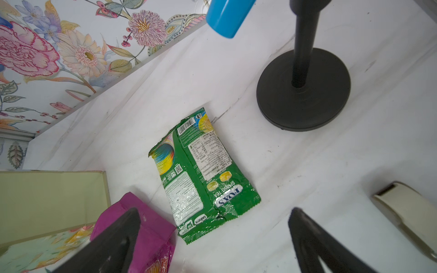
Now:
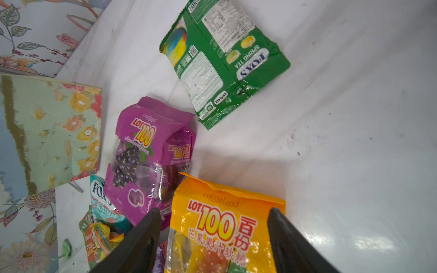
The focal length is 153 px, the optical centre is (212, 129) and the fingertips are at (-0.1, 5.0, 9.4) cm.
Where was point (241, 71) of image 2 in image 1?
[219, 200]
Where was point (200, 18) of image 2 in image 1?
[186, 144]
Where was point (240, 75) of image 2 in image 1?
[218, 204]
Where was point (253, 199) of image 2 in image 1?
out of view
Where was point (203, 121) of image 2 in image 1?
[183, 236]
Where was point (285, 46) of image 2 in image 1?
[256, 181]
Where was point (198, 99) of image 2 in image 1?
[179, 214]
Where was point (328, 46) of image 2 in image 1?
[289, 193]
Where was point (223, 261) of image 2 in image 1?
out of view
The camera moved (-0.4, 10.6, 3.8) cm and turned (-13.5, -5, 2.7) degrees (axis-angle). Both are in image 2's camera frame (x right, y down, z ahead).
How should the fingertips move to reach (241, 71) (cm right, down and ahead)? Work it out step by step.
Same point in image 1: (219, 200)
Lens distortion: small, but non-square pixels can throw off triangulation
Estimated depth ≈ 18.7 cm
Right of the camera ≈ 3.5 cm
Down from the camera ≈ -6.6 cm
From the fingertips = (right, down, depth) − fingertips = (3.5, -6.6, 18.7) − (-0.1, 5.0, 9.4) = (3.6, -11.6, 9.3) cm
Is that point where the fingertips would close? no
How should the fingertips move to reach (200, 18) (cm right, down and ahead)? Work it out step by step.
Same point in image 1: (186, 144)
Lens distortion: small, but non-square pixels can throw off triangulation
Estimated depth ≈ 20.6 cm
Right of the camera ≈ -1.7 cm
Down from the camera ≈ -14.0 cm
From the fingertips = (right, down, depth) − fingertips = (-1.7, -14.0, 20.6) − (-0.1, 5.0, 9.4) = (-1.6, -19.0, 11.2) cm
Is that point where the fingertips would close? no
